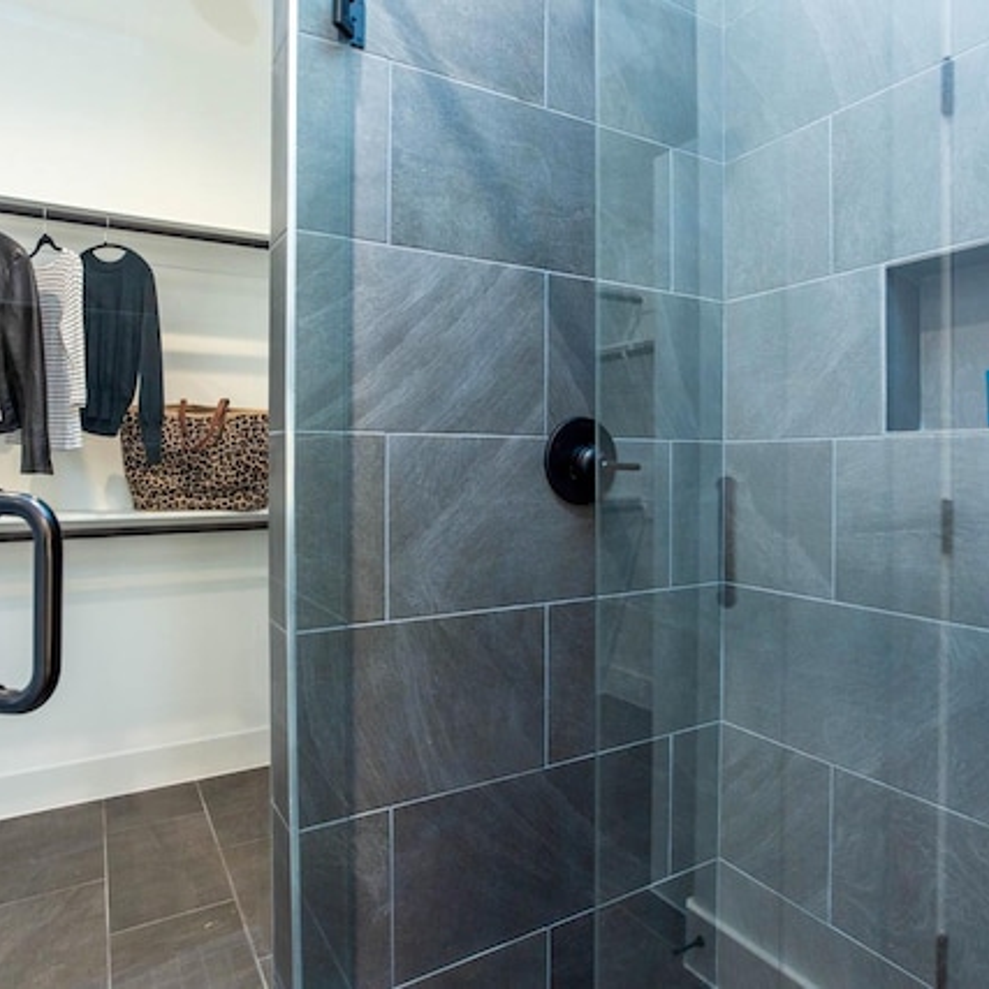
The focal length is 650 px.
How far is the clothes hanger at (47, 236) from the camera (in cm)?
143.3
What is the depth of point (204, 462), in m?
1.687
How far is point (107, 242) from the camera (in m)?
1.531
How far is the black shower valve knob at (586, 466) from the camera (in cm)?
115.8
